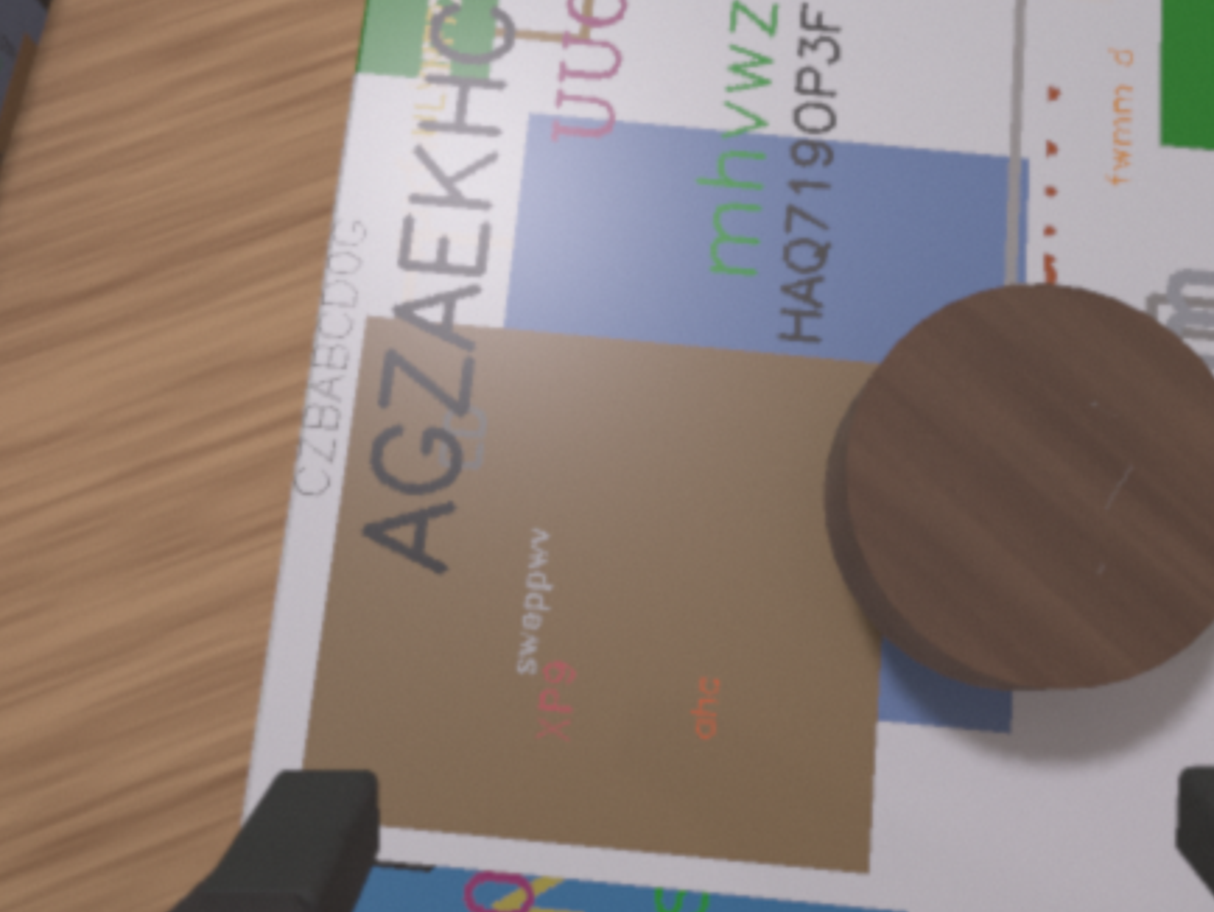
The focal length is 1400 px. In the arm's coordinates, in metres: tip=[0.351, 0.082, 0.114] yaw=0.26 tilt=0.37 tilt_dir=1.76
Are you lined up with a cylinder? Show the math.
Cylinder: at (1041, 490)
Going straight down, the gripper lands at: (724, 776)
Gap right in the image ≈ 0.040 m
Gap up in the image ≈ 0.036 m
Image right, in the arm's axes = (cos(yaw), sin(yaw)) = (cos(0.26), sin(0.26)) = (0.966, 0.257)
Image up, in the arm's axes = (-sin(yaw), cos(yaw)) = (-0.257, 0.966)
Move = gap right · image right + gap up · image up = 0.040 · (0.966, 0.257) + 0.036 · (-0.257, 0.966) = (0.029, 0.045) m
New position = tip + move = (0.351, 0.082) + (0.029, 0.045) = (0.380, 0.127) m
Distance to move = √(0.029² + 0.045²) = 0.054 m
Lined up (within 0.02 m)? 0.054 ≥ 0.02, so no
